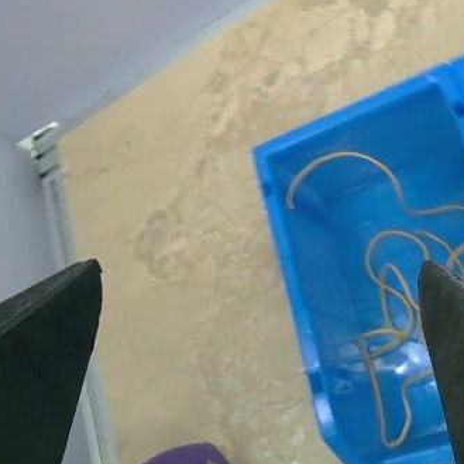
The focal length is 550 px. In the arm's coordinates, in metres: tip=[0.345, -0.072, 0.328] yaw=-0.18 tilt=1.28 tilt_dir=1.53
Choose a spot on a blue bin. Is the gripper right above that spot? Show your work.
Blue bin: pixel (415, 126)
Spot straight below the gripper: (444, 361)
Gap right in the picture ≈ 0.007 m, after correcting for the viewing angle (in raw pixels, the point is left of the landing spot)
Gap up in the picture ≈ 0.161 m
Picture right, in the arm's axes = (cos(yaw), sin(yaw)) = (cos(-0.18), sin(-0.18)) = (0.984, -0.179)
Picture up, in the arm's axes = (-sin(yaw), cos(yaw)) = (0.179, 0.984)
Move = gap right × picture right + gap up × picture up = 0.007 × (0.984, -0.179) + 0.161 × (0.179, 0.984) = (0.036, 0.157) m
Goal = tip + move = (0.345, -0.072) + (0.036, 0.157) = (0.381, 0.085) m
Distance to move = √(0.036² + 0.157²) = 0.161 m
Lined up (within 0.02 m)? 0.161 ≥ 0.02, so no
